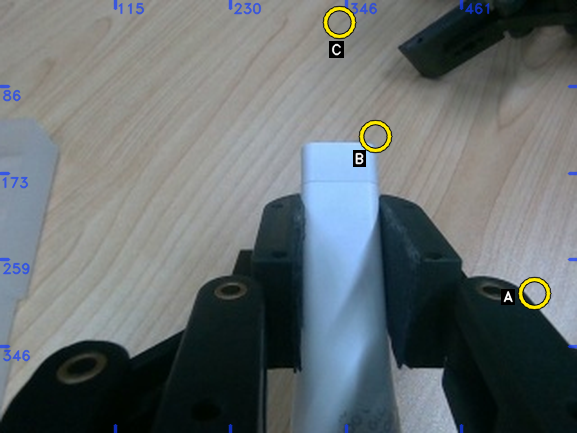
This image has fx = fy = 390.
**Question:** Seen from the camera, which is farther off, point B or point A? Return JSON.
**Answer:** {"answer": "point B"}

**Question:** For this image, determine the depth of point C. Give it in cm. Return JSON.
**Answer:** {"answer_cm": 21.8}

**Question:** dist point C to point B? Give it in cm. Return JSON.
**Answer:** {"answer_cm": 8.3}

